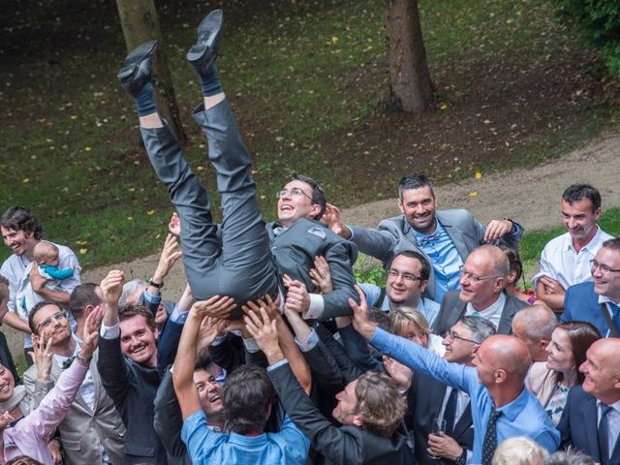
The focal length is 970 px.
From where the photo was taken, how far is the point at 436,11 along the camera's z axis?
18.7 m

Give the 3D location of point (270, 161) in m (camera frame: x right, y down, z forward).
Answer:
(-0.60, -1.08, 14.66)

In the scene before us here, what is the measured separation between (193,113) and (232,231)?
29.3 inches

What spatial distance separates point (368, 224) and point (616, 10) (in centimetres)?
408

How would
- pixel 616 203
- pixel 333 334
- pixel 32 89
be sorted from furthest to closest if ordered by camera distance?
pixel 32 89 > pixel 616 203 > pixel 333 334

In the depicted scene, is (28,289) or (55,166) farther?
(55,166)

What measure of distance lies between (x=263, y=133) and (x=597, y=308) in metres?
10.2

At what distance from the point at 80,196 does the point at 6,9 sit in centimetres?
983

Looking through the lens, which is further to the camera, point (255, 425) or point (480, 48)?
point (480, 48)

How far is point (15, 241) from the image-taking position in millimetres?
8398

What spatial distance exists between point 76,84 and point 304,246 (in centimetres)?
1453

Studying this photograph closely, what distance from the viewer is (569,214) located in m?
6.92

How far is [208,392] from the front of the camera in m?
5.36

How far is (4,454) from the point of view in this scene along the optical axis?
548cm

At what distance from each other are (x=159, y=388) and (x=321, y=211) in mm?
1785

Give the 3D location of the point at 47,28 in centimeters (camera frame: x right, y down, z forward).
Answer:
(-592, -461, 2183)

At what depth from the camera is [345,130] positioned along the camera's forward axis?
15.1 meters

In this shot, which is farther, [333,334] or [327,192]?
[327,192]

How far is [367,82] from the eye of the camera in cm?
1662

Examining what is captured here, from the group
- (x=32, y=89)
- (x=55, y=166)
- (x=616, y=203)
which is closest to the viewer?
(x=616, y=203)

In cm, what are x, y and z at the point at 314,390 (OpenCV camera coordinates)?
(2, 88, 536)

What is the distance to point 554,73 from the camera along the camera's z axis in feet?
48.3

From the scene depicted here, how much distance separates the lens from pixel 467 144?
13695 millimetres
